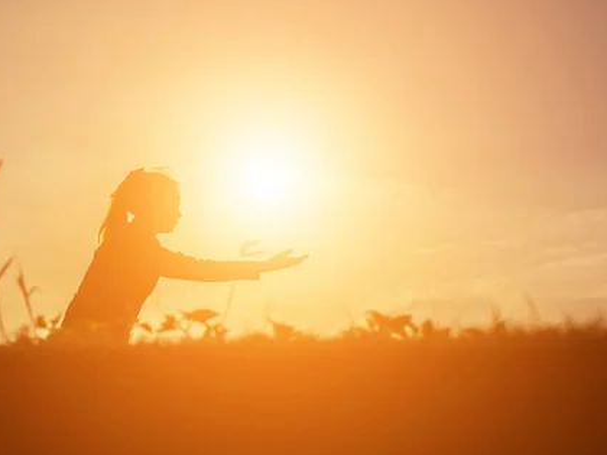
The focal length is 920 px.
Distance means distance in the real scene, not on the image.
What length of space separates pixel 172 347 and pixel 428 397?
104cm

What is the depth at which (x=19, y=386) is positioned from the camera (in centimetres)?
376

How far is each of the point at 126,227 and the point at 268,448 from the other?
5.19 meters

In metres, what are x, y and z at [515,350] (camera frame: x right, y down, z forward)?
(0.80, 0.46, 3.51)

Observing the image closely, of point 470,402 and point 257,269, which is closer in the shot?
point 470,402

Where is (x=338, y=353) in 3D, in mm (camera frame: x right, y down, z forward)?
(136, 483, 3547)

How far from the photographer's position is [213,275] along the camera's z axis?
24.9ft

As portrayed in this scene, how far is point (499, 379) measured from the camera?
352cm

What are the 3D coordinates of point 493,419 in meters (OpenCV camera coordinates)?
(0.72, 0.72, 3.50)

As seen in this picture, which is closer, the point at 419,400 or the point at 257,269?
the point at 419,400

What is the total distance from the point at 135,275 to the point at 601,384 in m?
5.38

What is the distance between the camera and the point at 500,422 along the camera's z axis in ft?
11.5

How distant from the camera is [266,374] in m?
3.58

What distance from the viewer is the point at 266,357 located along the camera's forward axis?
3.58 m

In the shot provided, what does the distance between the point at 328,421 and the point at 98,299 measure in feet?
17.3

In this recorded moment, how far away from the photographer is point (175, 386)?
3.62m

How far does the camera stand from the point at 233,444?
3.57 m

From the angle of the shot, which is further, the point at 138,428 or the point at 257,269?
the point at 257,269

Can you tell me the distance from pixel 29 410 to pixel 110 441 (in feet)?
1.26

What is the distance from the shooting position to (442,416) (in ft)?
11.5

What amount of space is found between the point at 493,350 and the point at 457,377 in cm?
17
